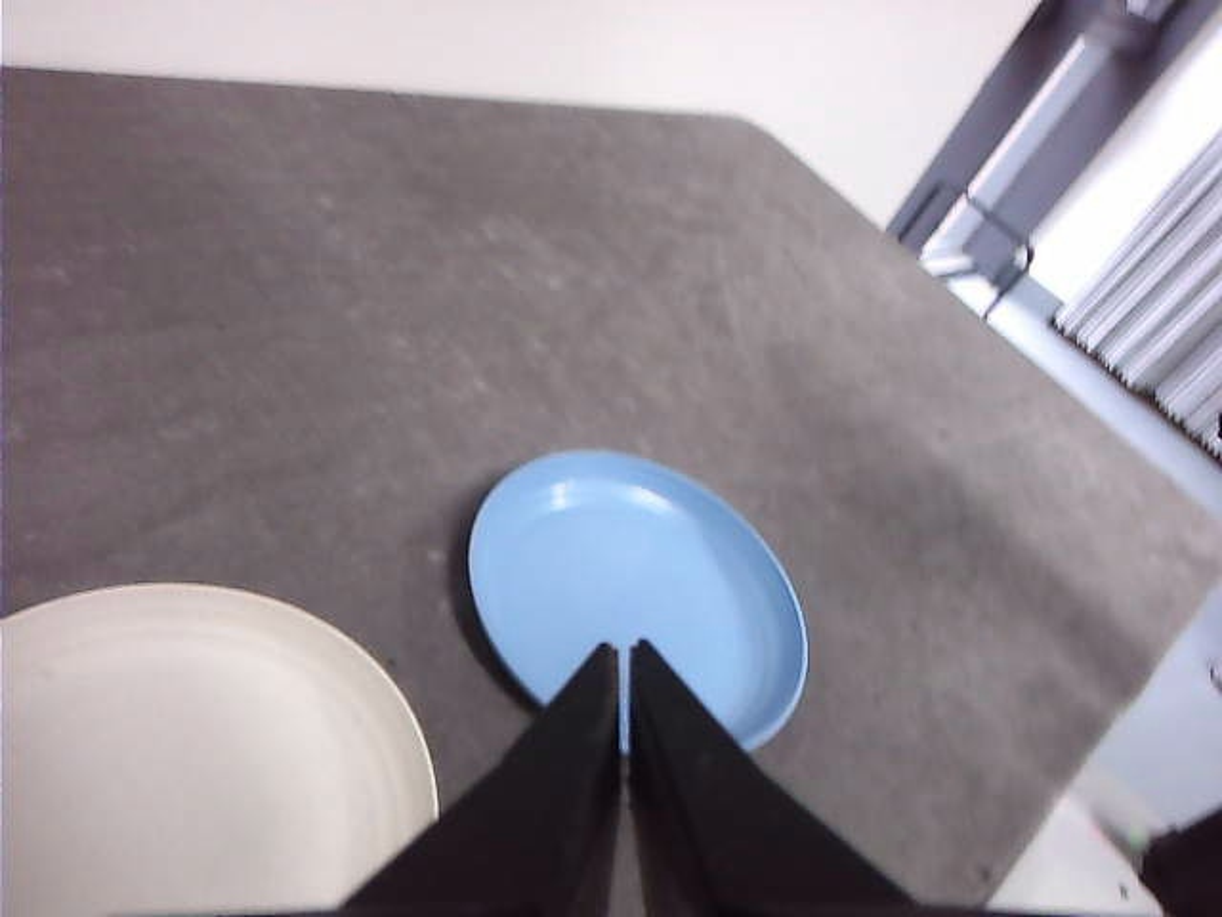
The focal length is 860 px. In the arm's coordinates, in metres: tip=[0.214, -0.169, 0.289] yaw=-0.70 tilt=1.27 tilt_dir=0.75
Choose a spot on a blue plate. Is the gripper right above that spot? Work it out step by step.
Blue plate: pixel (631, 581)
Where the gripper would land: below the picture
Error right in the picture ≈ 0.099 m
Error up in the picture ≈ 0.270 m
Picture right, in the arm's axes = (cos(yaw), sin(yaw)) = (cos(-0.70), sin(-0.70)) = (0.765, -0.644)
Picture up, in the arm's axes = (-sin(yaw), cos(yaw)) = (0.644, 0.765)
Move = error right · picture right + error up · picture up = 0.099 · (0.765, -0.644) + 0.270 · (0.644, 0.765) = (0.250, 0.143) m
New position = tip + move = (0.214, -0.169) + (0.250, 0.143) = (0.464, -0.026) m
Distance to move = √(0.250² + 0.143²) = 0.288 m
Lined up (within 0.02 m)? 0.288 ≥ 0.02, so no
